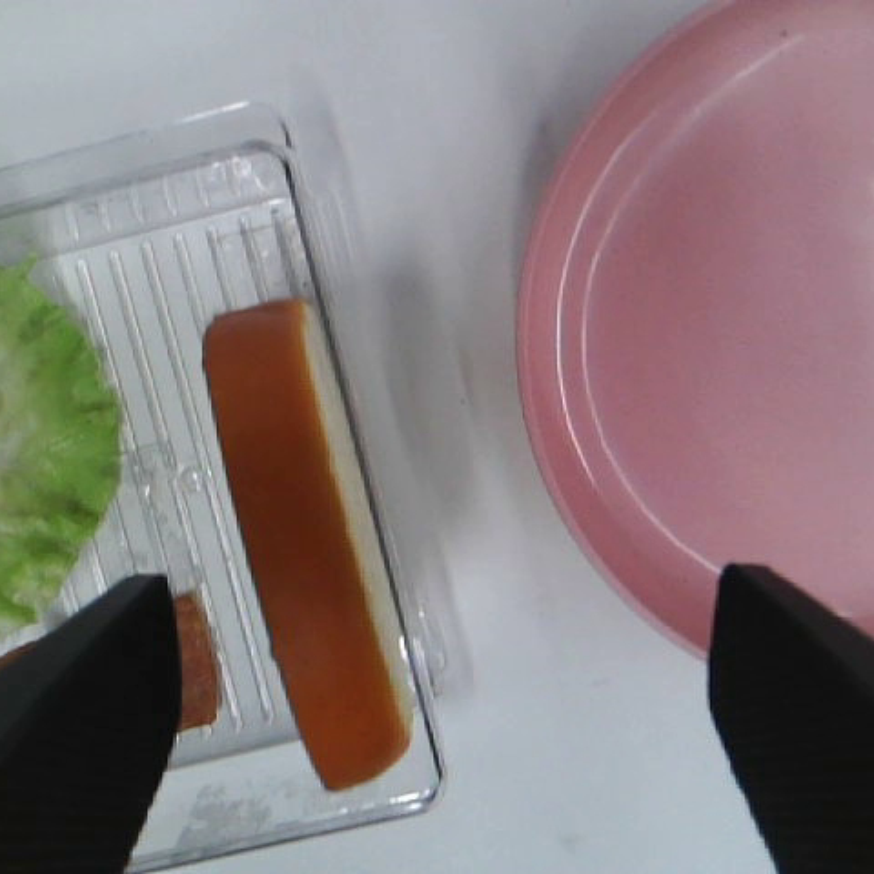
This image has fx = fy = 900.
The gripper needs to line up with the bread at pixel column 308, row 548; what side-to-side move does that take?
From here, 2.3 cm left.
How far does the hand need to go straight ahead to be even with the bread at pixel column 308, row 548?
Something like 3.7 cm.
